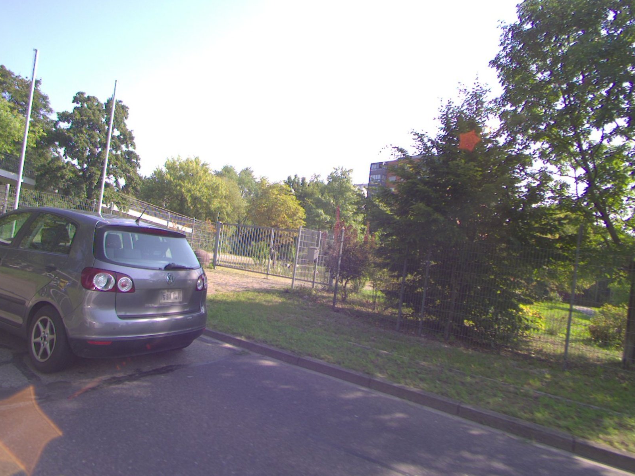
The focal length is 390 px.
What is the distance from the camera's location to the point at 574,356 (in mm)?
8502

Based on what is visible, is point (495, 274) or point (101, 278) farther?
point (495, 274)

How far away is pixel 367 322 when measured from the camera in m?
8.99

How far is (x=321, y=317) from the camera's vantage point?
340 inches

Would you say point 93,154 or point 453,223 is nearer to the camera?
point 453,223

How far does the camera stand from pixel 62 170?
2929cm

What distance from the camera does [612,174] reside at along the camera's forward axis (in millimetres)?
6754

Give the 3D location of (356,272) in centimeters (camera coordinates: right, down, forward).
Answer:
(114, 99, 1157)

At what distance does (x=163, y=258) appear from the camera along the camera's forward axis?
4.07 meters

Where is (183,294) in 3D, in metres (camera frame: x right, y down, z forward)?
(-1.26, 0.51, 3.64)

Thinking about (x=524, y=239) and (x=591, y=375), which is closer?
(x=591, y=375)

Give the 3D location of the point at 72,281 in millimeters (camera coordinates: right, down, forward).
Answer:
(-2178, 375, 3395)

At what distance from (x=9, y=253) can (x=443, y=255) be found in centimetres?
731

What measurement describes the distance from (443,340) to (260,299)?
14.8 feet

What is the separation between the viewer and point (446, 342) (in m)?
7.89

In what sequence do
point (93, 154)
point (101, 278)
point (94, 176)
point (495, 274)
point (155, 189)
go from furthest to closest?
1. point (155, 189)
2. point (93, 154)
3. point (94, 176)
4. point (495, 274)
5. point (101, 278)

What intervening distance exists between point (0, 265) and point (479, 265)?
7956mm

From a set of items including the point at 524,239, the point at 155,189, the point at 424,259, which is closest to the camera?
the point at 524,239

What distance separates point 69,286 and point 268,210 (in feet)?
73.5

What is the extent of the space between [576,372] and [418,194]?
13.2ft

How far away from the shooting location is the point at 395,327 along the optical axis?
8807mm

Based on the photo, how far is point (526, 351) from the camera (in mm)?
8456

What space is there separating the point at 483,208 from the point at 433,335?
281cm
